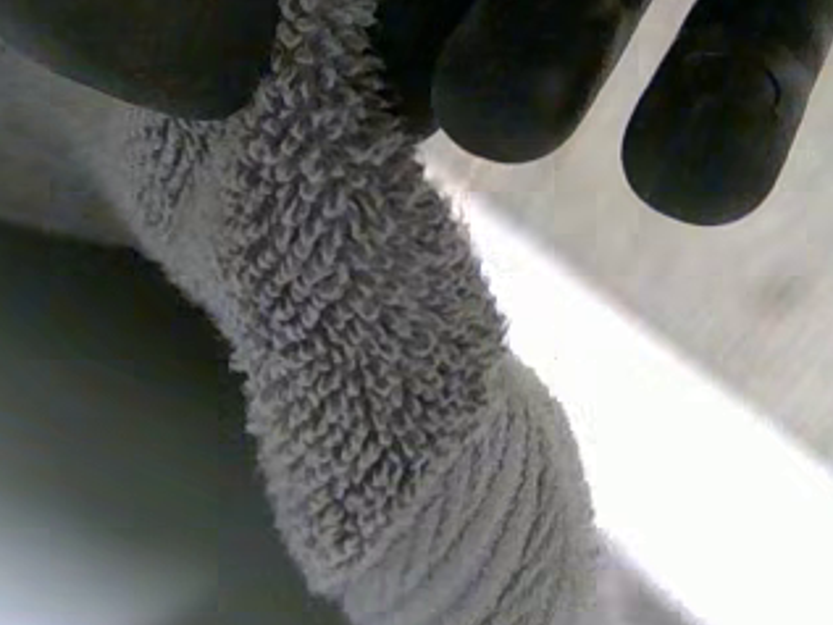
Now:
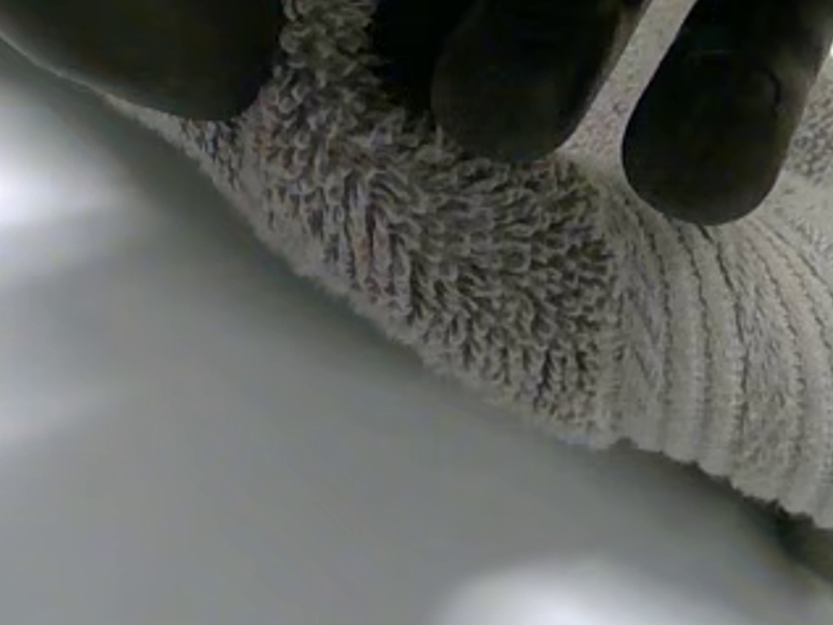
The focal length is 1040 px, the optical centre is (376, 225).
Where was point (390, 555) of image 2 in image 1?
out of view
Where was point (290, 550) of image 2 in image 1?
out of view
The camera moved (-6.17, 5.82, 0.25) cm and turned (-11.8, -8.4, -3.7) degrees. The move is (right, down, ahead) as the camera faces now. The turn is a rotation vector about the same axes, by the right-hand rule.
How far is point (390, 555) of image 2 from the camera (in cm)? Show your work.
Match in image 1: out of view, so can't triangulate
Depth by eye ≈ 14.2 cm
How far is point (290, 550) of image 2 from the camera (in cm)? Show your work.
Match in image 1: out of view, so can't triangulate
Depth by eye ≈ 13.5 cm
